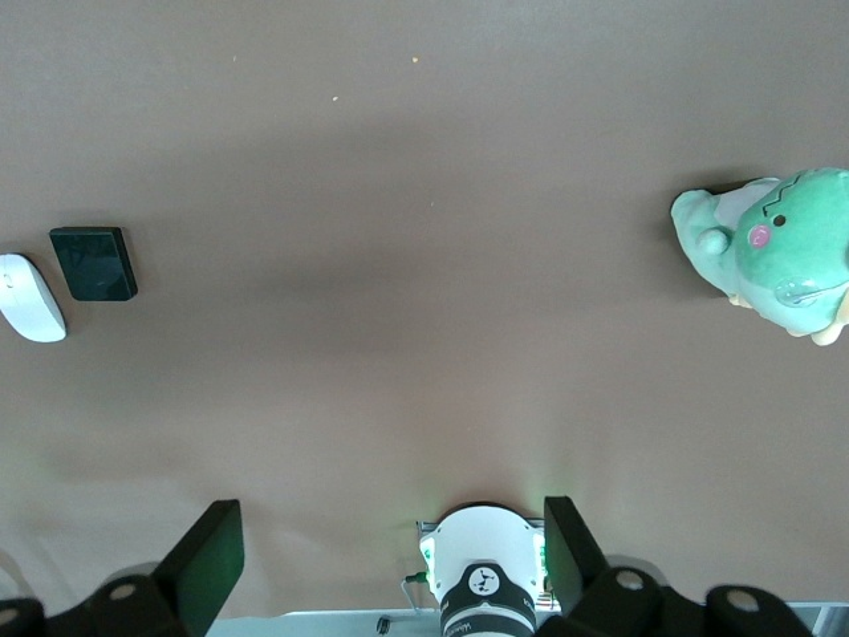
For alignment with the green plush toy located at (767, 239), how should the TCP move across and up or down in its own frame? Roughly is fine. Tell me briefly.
Go 10 inches right and 4 inches up.
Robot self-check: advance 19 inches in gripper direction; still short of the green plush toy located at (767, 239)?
No
